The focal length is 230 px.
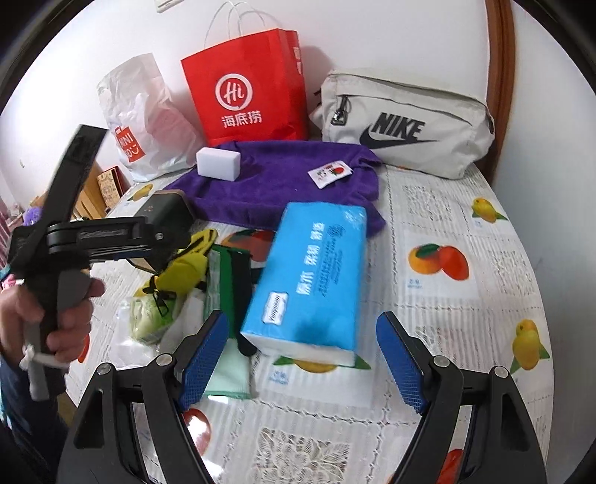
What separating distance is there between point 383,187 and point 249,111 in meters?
0.305

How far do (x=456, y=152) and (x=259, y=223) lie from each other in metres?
0.365

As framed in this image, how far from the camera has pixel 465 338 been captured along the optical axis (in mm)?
180

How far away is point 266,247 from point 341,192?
14.0cm

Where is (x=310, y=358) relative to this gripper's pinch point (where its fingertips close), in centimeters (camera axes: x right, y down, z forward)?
(0.6, 5.4, 5.3)

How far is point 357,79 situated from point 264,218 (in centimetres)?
31.7

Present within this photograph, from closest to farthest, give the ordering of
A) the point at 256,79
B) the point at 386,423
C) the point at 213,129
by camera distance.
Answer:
1. the point at 386,423
2. the point at 256,79
3. the point at 213,129

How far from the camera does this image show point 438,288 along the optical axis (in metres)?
0.222

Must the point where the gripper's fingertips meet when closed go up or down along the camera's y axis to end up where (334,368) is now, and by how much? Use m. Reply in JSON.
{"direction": "down", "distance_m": 0.066}

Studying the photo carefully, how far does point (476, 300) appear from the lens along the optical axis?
202 mm

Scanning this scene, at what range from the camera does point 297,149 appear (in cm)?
42.0

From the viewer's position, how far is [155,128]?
1.227 feet

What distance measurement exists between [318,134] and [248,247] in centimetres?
36.9

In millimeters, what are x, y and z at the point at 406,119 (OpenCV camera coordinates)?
(179, -232, 318)

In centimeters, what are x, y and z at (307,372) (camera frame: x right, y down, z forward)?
(0.4, 10.7, 18.7)

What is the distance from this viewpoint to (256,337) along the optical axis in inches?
6.45

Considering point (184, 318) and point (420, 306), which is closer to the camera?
point (184, 318)

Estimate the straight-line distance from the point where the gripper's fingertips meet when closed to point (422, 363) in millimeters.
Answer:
73

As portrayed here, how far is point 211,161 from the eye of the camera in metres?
0.373

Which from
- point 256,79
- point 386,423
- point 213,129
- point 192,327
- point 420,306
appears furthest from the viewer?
point 213,129

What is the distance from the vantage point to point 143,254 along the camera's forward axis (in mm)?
143

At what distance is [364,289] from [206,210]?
0.839ft

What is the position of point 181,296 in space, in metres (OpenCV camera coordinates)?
(-0.120, 0.043, 0.202)

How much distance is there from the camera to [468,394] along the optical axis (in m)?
0.055

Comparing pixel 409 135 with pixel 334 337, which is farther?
pixel 409 135

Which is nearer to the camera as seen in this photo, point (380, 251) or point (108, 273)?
point (380, 251)

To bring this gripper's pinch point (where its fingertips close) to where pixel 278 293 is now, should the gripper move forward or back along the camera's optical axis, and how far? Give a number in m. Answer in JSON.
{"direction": "forward", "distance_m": 0.051}
